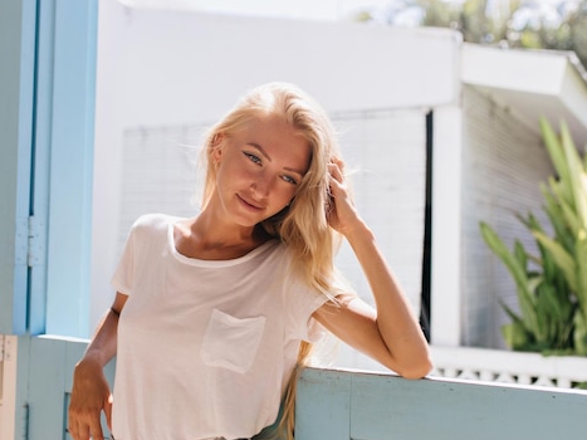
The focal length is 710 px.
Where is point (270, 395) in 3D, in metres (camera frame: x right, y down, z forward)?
(-0.05, 0.37, 1.48)

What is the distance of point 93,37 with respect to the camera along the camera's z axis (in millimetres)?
2190

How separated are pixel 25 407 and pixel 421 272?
3.82m

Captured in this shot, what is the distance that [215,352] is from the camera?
1427 mm

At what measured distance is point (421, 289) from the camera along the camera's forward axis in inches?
212

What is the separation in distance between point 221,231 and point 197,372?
1.05 ft

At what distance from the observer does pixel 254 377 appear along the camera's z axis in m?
1.45

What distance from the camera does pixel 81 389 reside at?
163cm

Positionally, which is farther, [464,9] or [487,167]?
[464,9]

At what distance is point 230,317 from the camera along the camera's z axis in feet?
4.74

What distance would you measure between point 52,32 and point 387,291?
126cm

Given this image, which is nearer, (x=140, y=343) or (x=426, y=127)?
(x=140, y=343)

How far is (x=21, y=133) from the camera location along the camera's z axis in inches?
75.9

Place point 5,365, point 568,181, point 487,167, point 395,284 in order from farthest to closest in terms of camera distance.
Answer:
1. point 487,167
2. point 568,181
3. point 5,365
4. point 395,284

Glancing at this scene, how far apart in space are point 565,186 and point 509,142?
1.84m

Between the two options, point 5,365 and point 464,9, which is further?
point 464,9

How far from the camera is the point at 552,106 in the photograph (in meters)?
5.99

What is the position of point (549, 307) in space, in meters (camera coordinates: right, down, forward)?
(1.73, 0.59, 4.74)

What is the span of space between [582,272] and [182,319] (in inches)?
147

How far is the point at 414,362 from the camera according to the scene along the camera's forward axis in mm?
1377

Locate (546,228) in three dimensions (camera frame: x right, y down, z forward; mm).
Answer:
(2870, 93, 8013)

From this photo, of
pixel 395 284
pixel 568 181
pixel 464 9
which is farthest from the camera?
pixel 464 9

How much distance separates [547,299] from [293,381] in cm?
363
